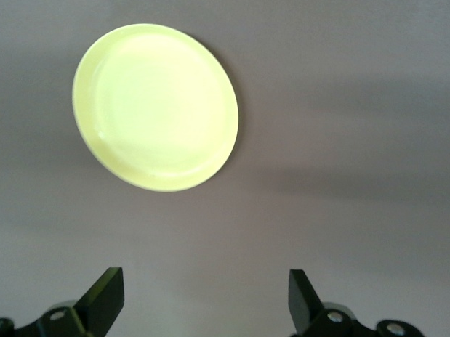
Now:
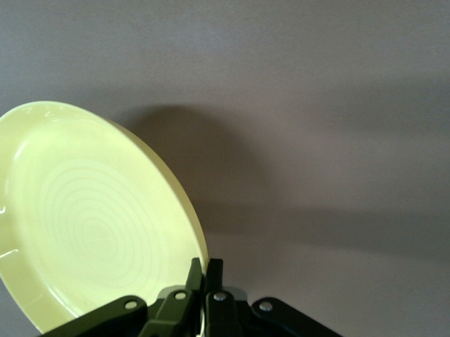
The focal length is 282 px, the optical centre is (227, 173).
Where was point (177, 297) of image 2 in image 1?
on the gripper
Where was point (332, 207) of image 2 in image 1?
[243, 110]
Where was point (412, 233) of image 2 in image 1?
[292, 129]
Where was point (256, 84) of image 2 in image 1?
[193, 16]
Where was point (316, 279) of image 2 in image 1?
[233, 165]
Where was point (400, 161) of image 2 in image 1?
[285, 77]
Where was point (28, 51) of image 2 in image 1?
out of view
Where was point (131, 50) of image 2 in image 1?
out of view
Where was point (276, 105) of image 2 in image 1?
[207, 33]
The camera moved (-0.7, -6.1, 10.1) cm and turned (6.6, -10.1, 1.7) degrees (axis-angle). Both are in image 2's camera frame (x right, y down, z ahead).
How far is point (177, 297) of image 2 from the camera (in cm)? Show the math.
In image 1: it moves with the camera, so can't triangulate
Depth ≈ 11.6 cm
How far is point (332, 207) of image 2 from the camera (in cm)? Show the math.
In image 1: (243, 110)
Lens distortion: small
Without the rotation = (243, 110) rotated by (-6.6, 10.1, -1.7) degrees = (292, 141)
Disparity in y = 141 − 207 = -66 px
Pixels from centre = 141 − 173 = -32 px
Depth = (focal length × move down − pixels from centre × move ahead) / disparity = (282 × (-6.1) − (-32) × 10.1) / (-66) = (-1720.2 − (-323.2)) / (-66) = -1397 / (-66) = 21.2 cm
